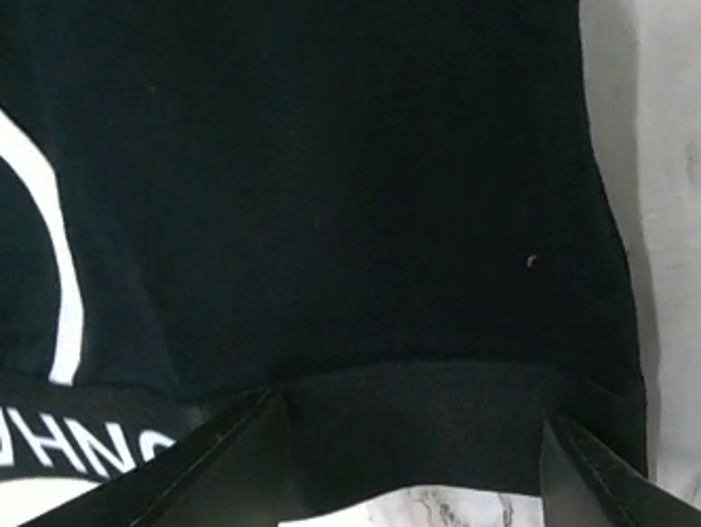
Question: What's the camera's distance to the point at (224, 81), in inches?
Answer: 5.7 inches

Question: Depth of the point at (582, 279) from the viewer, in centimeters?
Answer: 13.4 centimeters

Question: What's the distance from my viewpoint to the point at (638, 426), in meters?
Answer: 0.140 meters

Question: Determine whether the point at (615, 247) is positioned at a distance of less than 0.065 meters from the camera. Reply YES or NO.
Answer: NO

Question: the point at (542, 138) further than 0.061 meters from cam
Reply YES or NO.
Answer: YES

